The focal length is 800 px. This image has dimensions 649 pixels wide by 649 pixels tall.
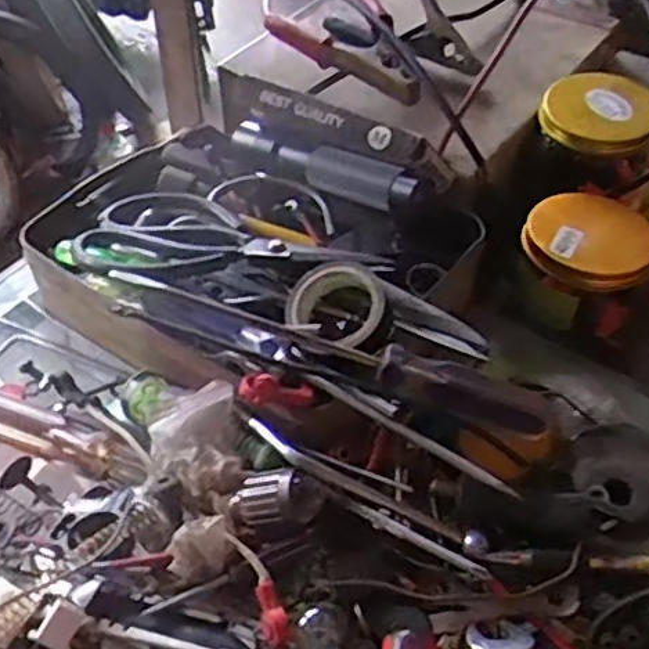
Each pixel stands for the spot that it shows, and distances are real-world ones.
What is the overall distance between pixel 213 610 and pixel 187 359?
0.14 m

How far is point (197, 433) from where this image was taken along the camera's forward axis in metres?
0.42

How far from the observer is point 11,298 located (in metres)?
0.55

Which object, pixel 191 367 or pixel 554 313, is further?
pixel 554 313

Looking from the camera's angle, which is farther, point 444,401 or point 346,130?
point 346,130

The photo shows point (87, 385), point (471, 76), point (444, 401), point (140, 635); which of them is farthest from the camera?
point (471, 76)

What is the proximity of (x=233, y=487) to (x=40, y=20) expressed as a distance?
204.6 cm

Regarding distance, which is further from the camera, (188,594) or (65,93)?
(65,93)

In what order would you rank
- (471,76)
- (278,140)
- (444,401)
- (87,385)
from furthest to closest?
(471,76)
(278,140)
(87,385)
(444,401)

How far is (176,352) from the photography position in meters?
0.45

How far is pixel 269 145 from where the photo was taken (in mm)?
553

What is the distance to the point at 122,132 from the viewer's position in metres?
2.46

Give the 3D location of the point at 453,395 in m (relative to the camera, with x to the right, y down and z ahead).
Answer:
(0.067, 0.037, 0.414)

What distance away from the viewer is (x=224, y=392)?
1.419 feet

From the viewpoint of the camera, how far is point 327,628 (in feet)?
1.25

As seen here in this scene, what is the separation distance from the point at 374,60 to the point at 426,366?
256 mm

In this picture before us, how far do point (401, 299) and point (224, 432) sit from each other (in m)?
0.12

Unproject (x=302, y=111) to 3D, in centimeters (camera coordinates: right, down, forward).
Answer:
(-1.4, -13.7, 51.7)

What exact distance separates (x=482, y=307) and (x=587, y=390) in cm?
9.4

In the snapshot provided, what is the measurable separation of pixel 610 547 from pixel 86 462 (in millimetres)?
286

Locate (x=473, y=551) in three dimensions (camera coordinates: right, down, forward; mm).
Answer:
(76, 116, 406)

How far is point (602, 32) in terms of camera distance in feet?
2.23

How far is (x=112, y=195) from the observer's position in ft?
1.82
